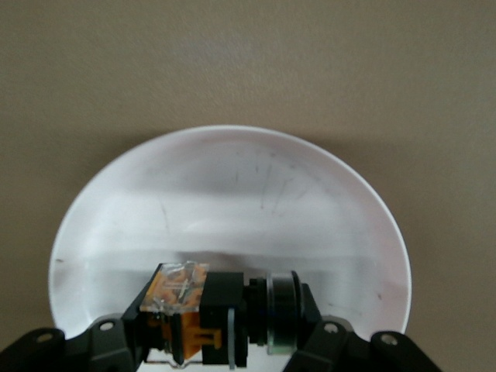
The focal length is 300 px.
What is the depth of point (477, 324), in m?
0.178
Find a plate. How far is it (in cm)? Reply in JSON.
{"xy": [253, 201], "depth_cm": 15.6}
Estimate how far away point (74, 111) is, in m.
0.150
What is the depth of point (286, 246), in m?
0.162
